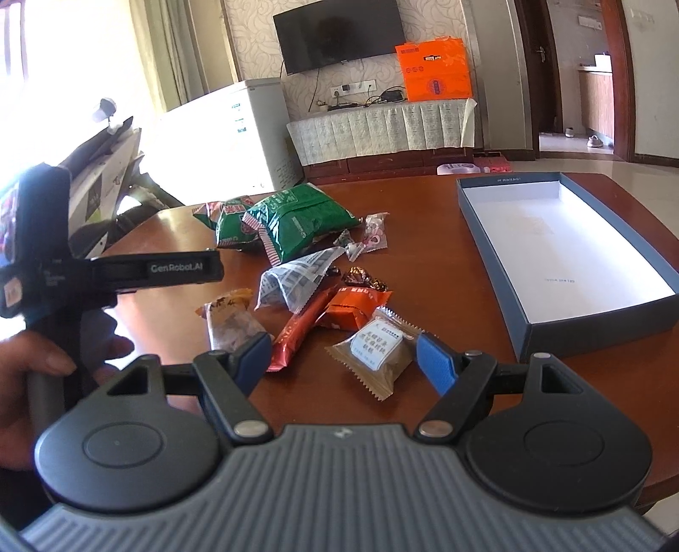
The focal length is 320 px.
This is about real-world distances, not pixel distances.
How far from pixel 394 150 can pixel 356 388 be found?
6.119 feet

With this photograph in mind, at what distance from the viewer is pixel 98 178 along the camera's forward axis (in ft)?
2.779

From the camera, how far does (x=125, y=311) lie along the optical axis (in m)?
0.370

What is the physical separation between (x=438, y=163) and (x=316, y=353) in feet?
6.092

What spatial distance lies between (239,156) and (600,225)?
79.62 inches

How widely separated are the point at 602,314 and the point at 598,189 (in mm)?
399

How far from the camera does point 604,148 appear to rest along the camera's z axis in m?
2.064

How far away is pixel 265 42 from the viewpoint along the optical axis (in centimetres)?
198.5

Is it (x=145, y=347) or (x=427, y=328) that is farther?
(x=145, y=347)

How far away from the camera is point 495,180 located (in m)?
0.403

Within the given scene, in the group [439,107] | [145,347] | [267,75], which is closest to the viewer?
[145,347]

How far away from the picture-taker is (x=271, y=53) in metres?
2.035

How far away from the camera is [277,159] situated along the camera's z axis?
2029mm

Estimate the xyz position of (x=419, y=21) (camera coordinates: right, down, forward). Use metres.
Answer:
(0.505, -1.662, 1.678)

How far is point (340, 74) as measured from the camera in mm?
2033

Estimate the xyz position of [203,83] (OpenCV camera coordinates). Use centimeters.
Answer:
(-126.0, -155.2, 223.5)

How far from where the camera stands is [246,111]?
67.81 inches

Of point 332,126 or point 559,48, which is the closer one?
point 332,126

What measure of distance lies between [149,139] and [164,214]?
5.627 ft

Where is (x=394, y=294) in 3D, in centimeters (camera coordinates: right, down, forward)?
(4.5, 3.2, 29.6)

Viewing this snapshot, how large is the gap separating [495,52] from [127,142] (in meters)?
2.230

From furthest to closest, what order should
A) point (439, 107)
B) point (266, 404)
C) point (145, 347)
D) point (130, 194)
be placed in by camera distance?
point (439, 107)
point (130, 194)
point (145, 347)
point (266, 404)

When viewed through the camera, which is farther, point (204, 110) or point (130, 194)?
point (204, 110)
